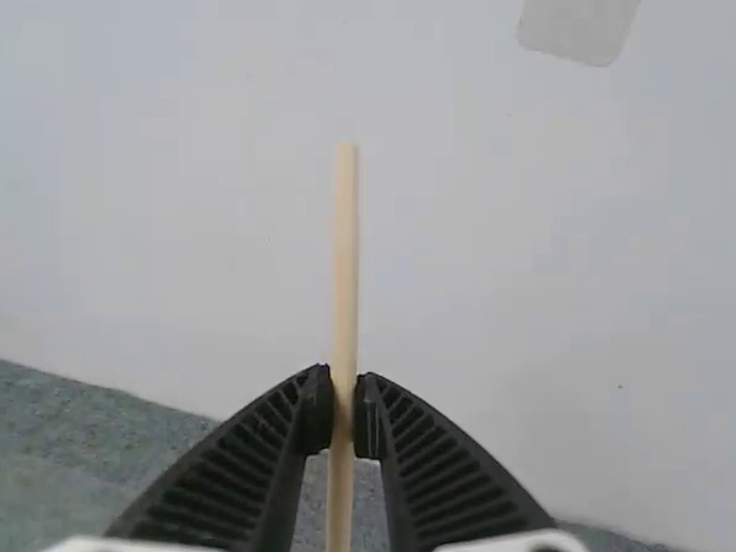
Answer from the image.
Q1. For this image, determine the depth of the spot at (247, 256). Measure in mm. Answer in a sentence.
A1. Relative to the camera, the spot at (247, 256) sits at a depth of 396 millimeters.

Q2. Which is the more distant of the spot at (528, 502) and the spot at (41, 167)? Answer in a sentence.
A2. Between the spot at (528, 502) and the spot at (41, 167), the object deeper in the scene is the spot at (41, 167).

Q3. For this image, determine the depth of the spot at (619, 268). Measure in mm. Answer in a sentence.
A3. From where the picture was taken, the spot at (619, 268) is about 340 millimeters away.

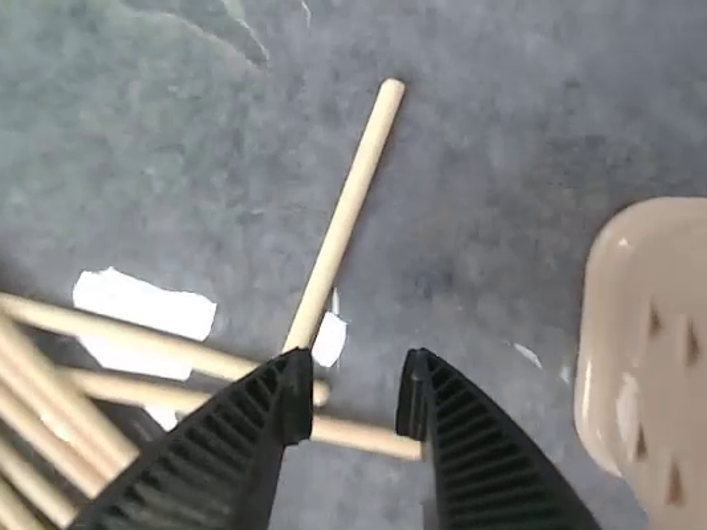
Q4. For this image, determine the depth of the single chopstick @ (345, 206). Measure in mm. Answer in a sentence.
A4. Relative to the camera, the single chopstick @ (345, 206) sits at a depth of 161 millimeters.

Q5. Which is the more distant of the spot at (142, 423) and the spot at (142, 471)? Answer in a sentence.
A5. Between the spot at (142, 423) and the spot at (142, 471), the object deeper in the scene is the spot at (142, 423).

Q6. For this image, determine the depth of the spot at (602, 0). Measure in mm. Answer in a sentence.
A6. From where the picture was taken, the spot at (602, 0) is about 146 millimeters away.

